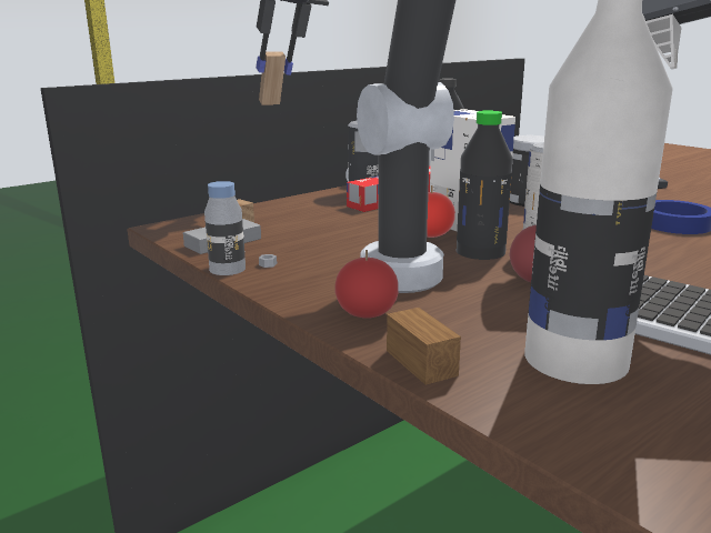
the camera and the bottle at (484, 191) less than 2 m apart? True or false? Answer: true
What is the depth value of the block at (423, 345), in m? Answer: 0.54 m
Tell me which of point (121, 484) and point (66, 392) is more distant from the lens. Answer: point (66, 392)
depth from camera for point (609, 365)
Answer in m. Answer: 0.54 m
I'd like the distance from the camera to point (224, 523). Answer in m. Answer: 1.55 m
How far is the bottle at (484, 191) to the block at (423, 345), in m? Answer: 0.32 m
